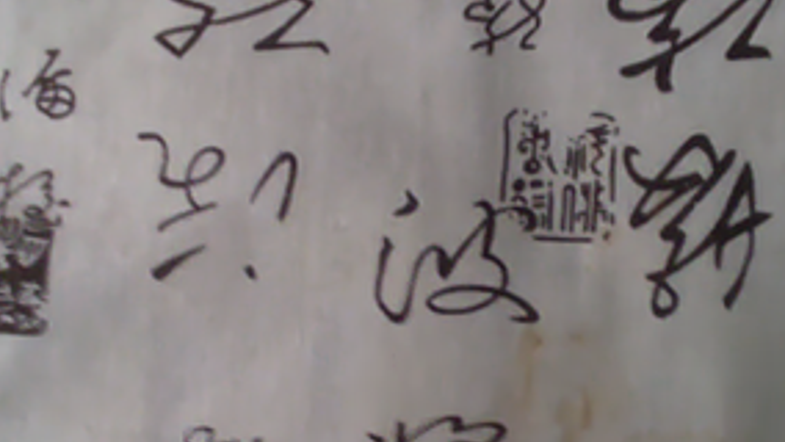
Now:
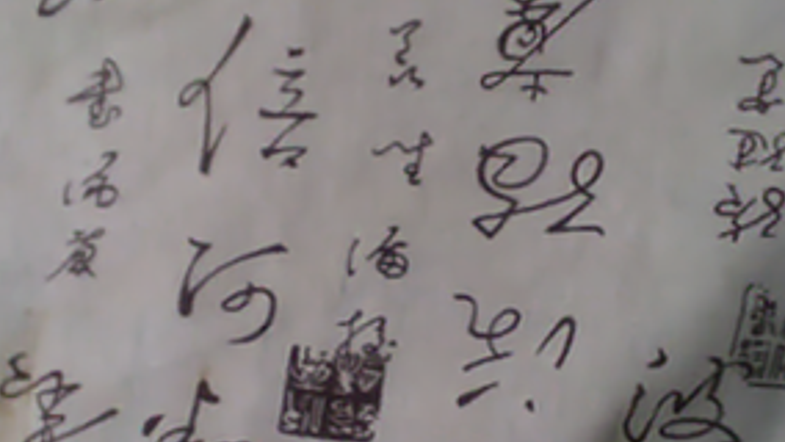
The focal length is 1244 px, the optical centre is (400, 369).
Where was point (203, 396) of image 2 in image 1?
out of view
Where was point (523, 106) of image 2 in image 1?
out of view
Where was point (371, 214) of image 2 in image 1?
out of view
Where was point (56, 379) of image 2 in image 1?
out of view
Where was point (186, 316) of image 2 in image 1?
out of view
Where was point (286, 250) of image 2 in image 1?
out of view
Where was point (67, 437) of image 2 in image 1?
out of view
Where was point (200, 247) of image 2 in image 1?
out of view
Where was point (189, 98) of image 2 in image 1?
out of view
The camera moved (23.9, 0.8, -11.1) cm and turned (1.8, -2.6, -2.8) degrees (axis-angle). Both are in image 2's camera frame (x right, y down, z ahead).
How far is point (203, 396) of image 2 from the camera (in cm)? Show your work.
Match in image 1: out of view, so can't triangulate
Depth ~ 39.8 cm
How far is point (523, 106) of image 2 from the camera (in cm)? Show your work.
Match in image 1: out of view, so can't triangulate
Depth ~ 39.0 cm
